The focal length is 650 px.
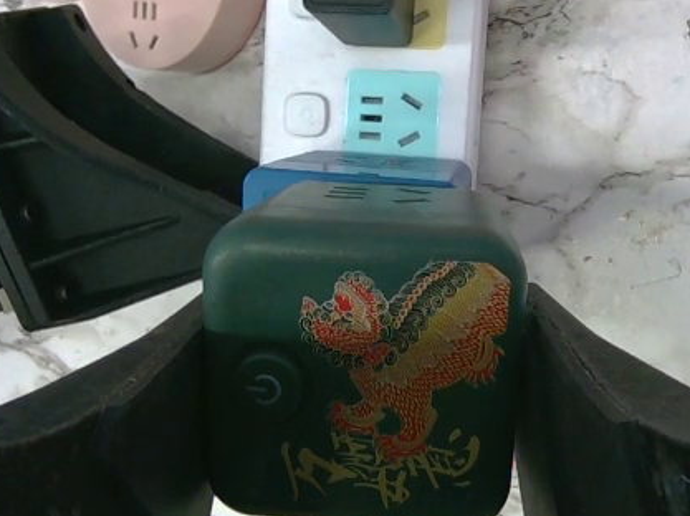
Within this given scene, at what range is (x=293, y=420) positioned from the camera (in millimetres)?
114

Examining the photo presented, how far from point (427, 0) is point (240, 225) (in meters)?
0.139

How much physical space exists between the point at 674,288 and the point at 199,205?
0.173 meters

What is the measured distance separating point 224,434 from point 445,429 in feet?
0.127

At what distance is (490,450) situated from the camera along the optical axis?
111 millimetres

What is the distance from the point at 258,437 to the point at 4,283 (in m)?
0.138

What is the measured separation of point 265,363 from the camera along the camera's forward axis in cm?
11.1

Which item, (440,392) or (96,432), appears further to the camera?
(440,392)

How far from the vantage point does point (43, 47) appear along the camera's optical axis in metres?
0.260

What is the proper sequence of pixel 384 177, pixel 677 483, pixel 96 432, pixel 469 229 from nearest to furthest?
pixel 677 483
pixel 96 432
pixel 469 229
pixel 384 177

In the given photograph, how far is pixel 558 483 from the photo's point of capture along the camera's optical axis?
102 mm

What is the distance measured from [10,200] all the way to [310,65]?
0.349 ft

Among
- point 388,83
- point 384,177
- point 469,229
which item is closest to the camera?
point 469,229

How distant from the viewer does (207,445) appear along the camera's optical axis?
0.395 ft

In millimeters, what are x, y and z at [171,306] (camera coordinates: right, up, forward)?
(-99, -27, 385)

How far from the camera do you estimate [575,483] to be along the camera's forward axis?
9.1 cm

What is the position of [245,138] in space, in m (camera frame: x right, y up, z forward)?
(-0.049, 0.061, 0.329)

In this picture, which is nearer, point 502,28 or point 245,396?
point 245,396

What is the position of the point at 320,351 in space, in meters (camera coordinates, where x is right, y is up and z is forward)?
(-0.004, -0.015, 0.111)

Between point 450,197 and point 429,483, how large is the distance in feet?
0.191

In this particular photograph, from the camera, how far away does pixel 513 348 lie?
0.350 feet

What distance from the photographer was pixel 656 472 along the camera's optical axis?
2.37 inches
